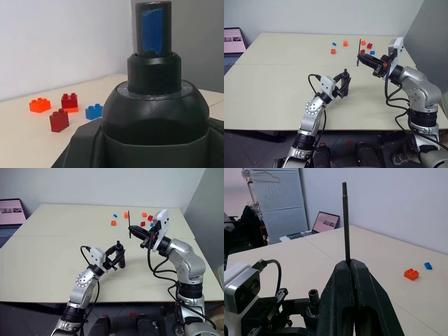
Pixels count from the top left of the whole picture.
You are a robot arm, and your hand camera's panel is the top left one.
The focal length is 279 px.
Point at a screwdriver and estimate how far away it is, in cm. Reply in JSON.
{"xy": [153, 164], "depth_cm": 7.8}
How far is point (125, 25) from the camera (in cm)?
86.3
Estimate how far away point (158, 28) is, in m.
0.08
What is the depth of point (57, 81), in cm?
74.9
